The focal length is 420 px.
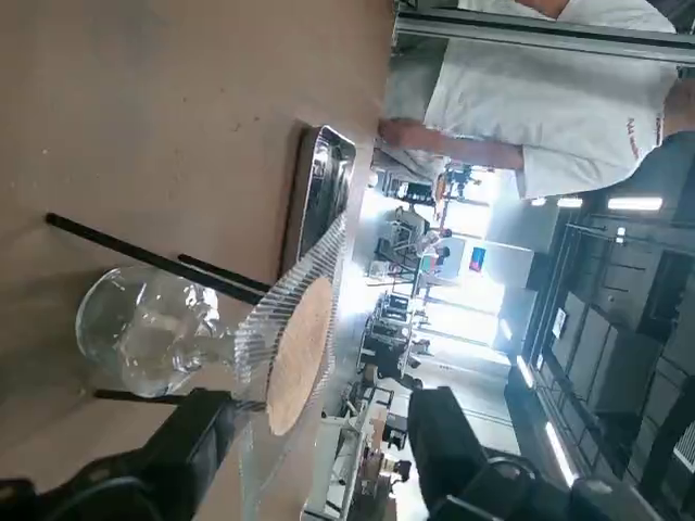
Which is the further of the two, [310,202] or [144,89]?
[310,202]

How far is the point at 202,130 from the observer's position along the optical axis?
303mm

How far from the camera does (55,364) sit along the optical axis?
8.71 inches

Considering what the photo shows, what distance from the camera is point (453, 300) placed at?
5.912 metres

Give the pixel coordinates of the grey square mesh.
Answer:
[293,335]

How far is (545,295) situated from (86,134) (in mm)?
6179

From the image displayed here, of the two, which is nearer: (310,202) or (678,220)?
(310,202)

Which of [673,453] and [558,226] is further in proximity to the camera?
[558,226]

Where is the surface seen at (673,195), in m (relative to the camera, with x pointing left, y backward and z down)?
(-3.122, -4.023, -0.669)

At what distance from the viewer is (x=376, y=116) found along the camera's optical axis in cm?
86.0

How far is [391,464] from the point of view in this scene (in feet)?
9.295

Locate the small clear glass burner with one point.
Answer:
[147,331]

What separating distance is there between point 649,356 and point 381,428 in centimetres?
317.1

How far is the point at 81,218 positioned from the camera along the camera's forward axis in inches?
8.56

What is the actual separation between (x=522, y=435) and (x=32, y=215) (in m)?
6.395

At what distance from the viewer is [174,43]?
0.255 meters

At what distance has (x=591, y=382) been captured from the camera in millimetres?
4829

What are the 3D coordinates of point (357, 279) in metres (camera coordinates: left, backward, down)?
(-0.087, -5.285, 0.182)

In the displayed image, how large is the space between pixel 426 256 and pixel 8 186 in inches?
226.67
